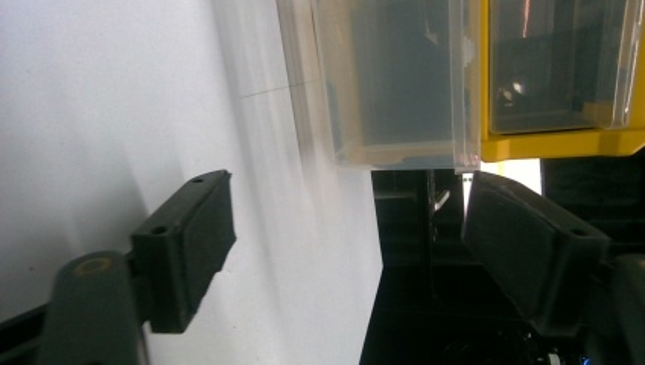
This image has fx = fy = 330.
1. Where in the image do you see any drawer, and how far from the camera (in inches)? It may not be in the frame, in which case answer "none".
(388, 84), 10.1 inches
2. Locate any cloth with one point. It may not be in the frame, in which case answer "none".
none
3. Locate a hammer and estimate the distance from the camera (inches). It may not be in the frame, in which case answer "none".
none
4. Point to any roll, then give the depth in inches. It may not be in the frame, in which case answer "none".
none
